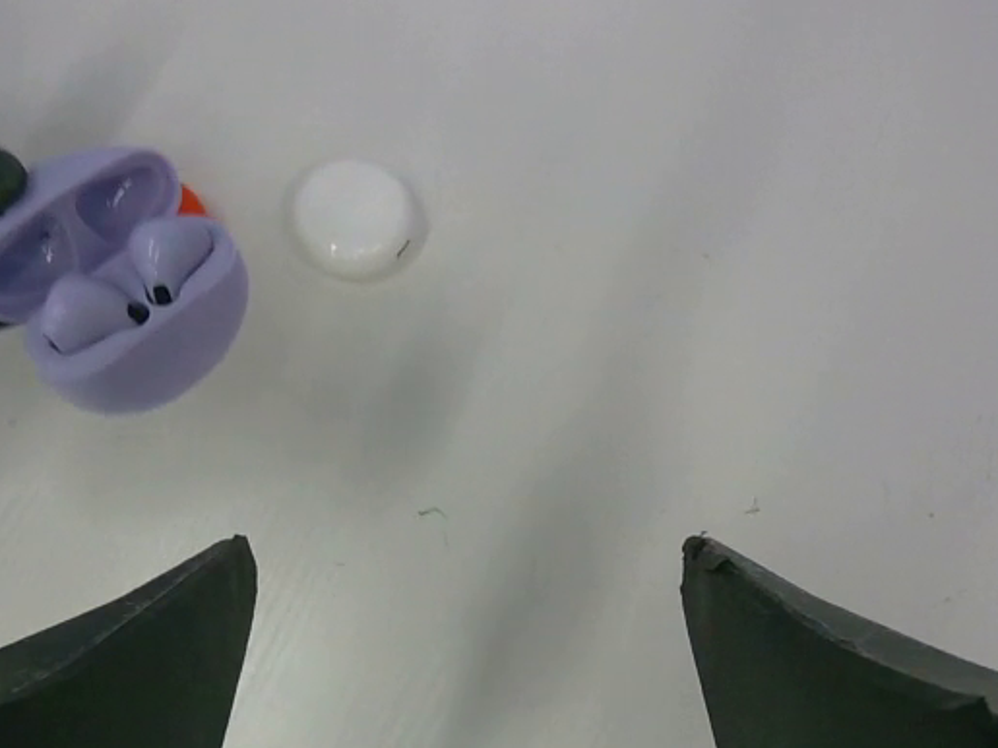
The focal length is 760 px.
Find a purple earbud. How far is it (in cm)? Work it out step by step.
Position in the image: (169, 247)
Endpoints: (143, 280), (189, 218)
Size in the image = √((189 − 143)² + (280 − 218)²) = 77 px
Real size ≈ 1.6 cm
Depth = focal length × real size / size in the image = 760 × 1.6 / 77 = 15.8 cm
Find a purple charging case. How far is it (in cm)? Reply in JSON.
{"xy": [82, 204], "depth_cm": 14.9}
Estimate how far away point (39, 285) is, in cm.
15.0
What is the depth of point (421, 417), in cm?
29.6
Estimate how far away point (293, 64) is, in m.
0.327
